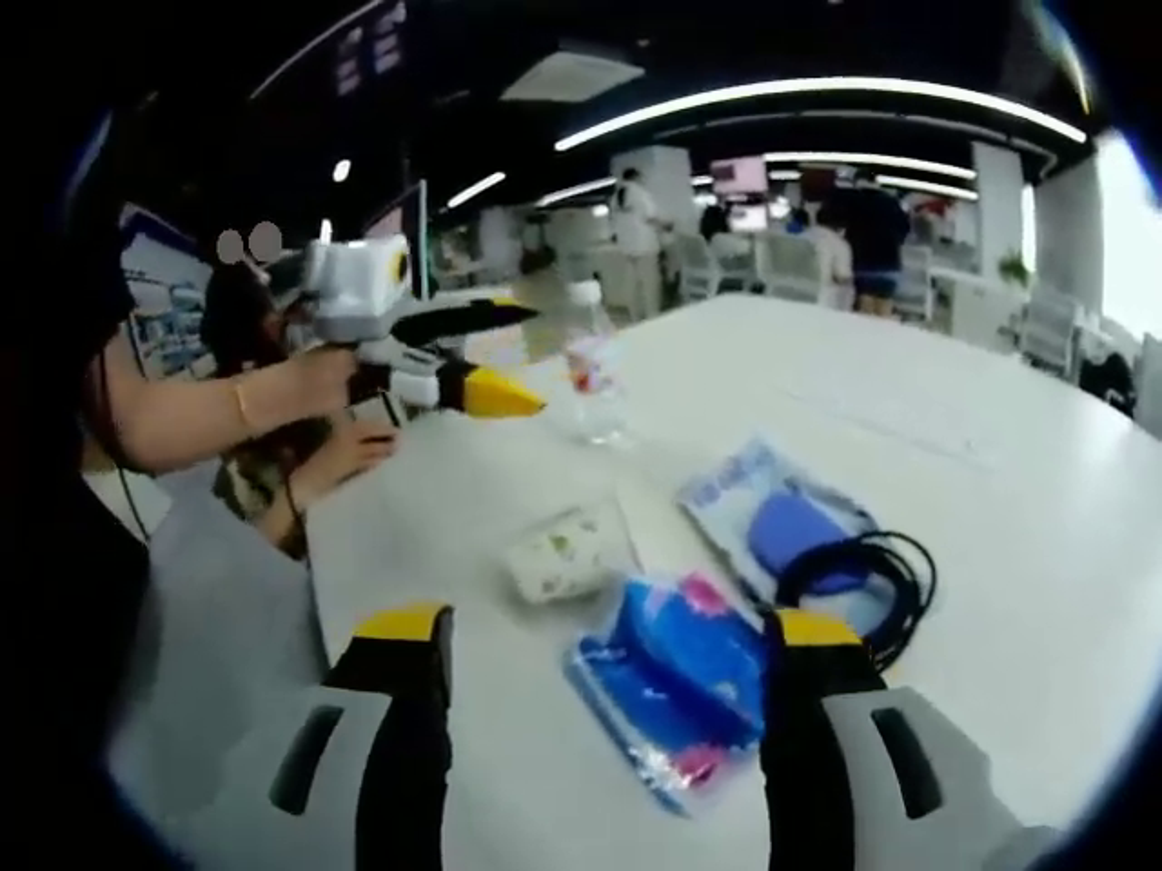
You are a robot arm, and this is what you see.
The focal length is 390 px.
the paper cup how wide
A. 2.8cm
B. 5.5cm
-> B. 5.5cm
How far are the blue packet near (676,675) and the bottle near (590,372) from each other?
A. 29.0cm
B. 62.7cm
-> A. 29.0cm
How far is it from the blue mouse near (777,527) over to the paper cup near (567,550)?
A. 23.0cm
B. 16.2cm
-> B. 16.2cm
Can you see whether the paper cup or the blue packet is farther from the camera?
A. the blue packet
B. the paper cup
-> B. the paper cup
